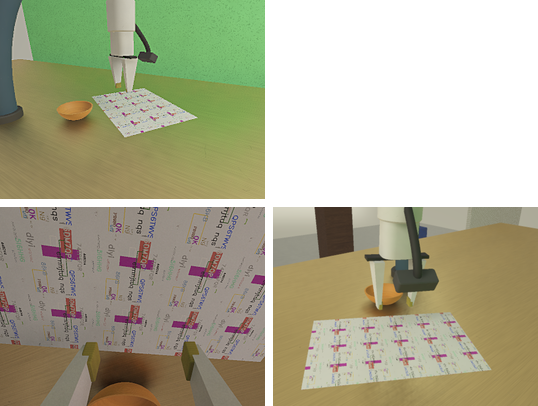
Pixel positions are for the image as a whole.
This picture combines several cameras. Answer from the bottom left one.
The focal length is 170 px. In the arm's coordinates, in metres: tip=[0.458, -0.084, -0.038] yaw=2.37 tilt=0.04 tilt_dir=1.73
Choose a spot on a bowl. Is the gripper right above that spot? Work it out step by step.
Bowl: at (124, 400)
Spot straight below the gripper: (138, 303)
Error right in the picture ≈ -0.021 m
Error up in the picture ≈ -0.155 m
Picture right, in the arm's axes = (cos(yaw), sin(yaw)) = (cos(2.37), sin(2.37)) = (-0.717, 0.697)
Picture up, in the arm's axes = (-sin(yaw), cos(yaw)) = (-0.697, -0.717)
Move = error right · picture right + error up · picture up = -0.021 · (-0.717, 0.697) + (-0.155) · (-0.697, -0.717) = (0.123, 0.096) m
Target = tip + move = (0.458, -0.084) + (0.123, 0.096) = (0.581, 0.012) m
Length of the move = √(0.123² + 0.096²) = 0.156 m
Lined up (within 0.02 m)? 0.156 ≥ 0.02, so no
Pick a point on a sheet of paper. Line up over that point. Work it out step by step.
Sheet of paper: at (144, 270)
Spot straight below the gripper: (138, 303)
Error right in the picture ≈ 0.005 m
Error up in the picture ≈ 0.031 m
Picture right, in the arm's axes = (cos(yaw), sin(yaw)) = (cos(2.37), sin(2.37)) = (-0.717, 0.697)
Picture up, in the arm's axes = (-sin(yaw), cos(yaw)) = (-0.697, -0.717)
Move = error right · picture right + error up · picture up = 0.005 · (-0.717, 0.697) + 0.031 · (-0.697, -0.717) = (-0.025, -0.019) m
Target = tip + move = (0.458, -0.084) + (-0.025, -0.019) = (0.433, -0.103) m
Length of the move = √((-0.025)² + (-0.019)²) = 0.031 m
Already lined up (within 0.02 m)? 0.031 ≥ 0.02, so no
